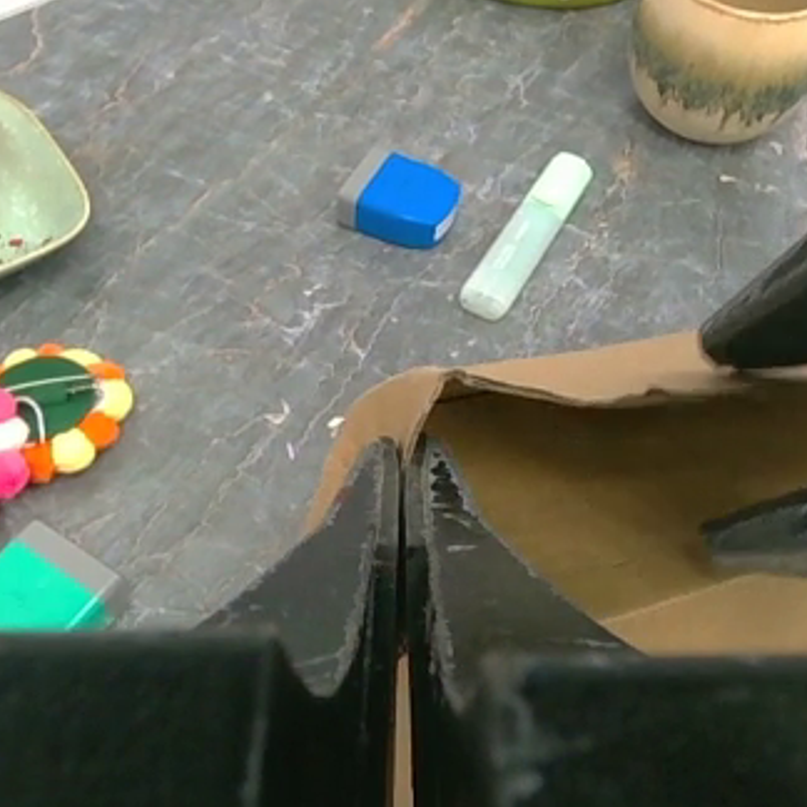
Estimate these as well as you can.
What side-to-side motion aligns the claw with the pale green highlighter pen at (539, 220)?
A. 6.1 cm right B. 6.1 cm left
A
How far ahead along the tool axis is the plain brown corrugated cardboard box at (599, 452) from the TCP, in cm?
0.6 cm.
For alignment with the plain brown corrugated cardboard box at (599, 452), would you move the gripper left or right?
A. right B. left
A
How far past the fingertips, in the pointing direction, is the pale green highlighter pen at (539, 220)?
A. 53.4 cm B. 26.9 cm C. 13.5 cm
B
